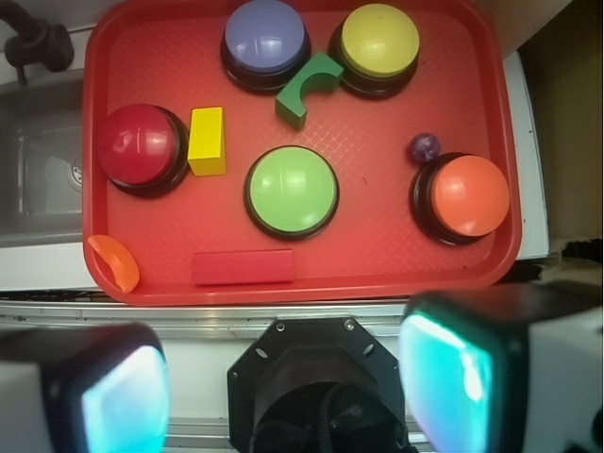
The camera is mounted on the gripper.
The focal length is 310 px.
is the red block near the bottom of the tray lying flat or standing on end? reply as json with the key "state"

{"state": "lying flat"}

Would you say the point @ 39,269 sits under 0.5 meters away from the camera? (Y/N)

Y

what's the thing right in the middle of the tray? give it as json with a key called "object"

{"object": "green push button"}

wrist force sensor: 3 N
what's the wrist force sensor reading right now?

the wrist force sensor reads 3 N.

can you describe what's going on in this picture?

a red tray is holding some round, colourful push buttons with dark bases, along with a few toy-like blocks and other small items. part of a sink is visible off to the left. the gripper's fingers are at the bottom, with bluish light on them.

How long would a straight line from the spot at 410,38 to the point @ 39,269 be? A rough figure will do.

Approximately 0.42 meters

